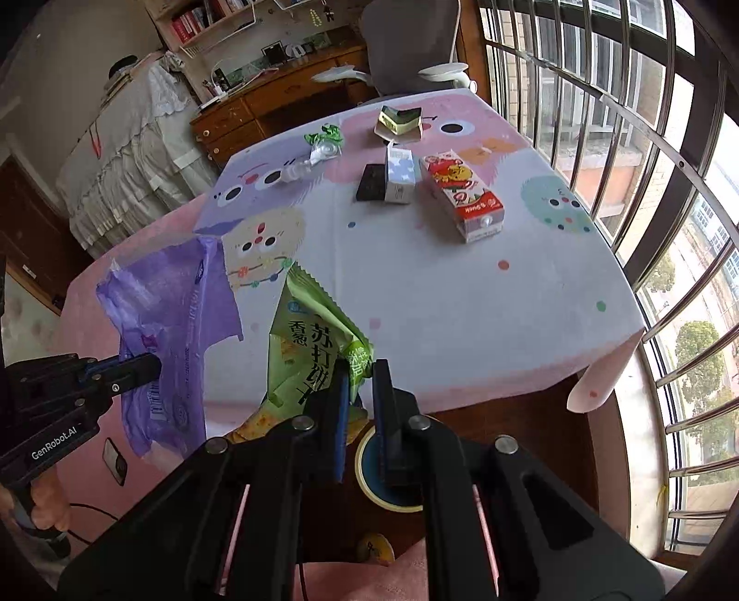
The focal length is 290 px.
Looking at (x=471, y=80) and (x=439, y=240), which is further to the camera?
(x=471, y=80)

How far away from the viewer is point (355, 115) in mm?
603

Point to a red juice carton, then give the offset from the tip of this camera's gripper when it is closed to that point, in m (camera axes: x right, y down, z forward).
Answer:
(462, 194), offset (0.117, -0.148, 0.172)

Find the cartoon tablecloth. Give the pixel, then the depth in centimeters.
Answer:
(416, 287), 30.2 centimeters

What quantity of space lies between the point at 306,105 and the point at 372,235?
4.367 feet

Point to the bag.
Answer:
(166, 315)

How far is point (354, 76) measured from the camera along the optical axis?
1.05 metres

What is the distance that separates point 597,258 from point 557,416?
709 millimetres

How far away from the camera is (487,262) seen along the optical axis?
0.958 feet

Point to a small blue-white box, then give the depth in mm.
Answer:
(400, 178), 346 mm

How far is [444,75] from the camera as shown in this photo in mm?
641

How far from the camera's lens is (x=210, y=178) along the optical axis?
1.53m

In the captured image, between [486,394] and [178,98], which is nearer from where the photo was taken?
[486,394]

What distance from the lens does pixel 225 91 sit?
135.8 centimetres

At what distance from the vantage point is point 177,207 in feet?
4.97

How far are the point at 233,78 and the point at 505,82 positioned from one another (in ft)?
5.53

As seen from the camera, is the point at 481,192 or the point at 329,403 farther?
the point at 481,192

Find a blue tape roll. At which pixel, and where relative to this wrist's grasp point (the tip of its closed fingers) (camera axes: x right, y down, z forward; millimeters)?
[369,464], offset (23, 408, 499)

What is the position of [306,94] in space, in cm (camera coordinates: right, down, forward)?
(-27.4, -100.4, 118.2)

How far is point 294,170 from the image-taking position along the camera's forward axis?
1.575ft

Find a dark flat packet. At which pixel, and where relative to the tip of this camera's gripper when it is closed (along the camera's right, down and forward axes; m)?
(371, 183), offset (0.015, -0.198, 0.276)

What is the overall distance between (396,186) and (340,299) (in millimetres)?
165

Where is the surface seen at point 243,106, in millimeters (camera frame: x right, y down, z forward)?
(-623, -985, 1185)
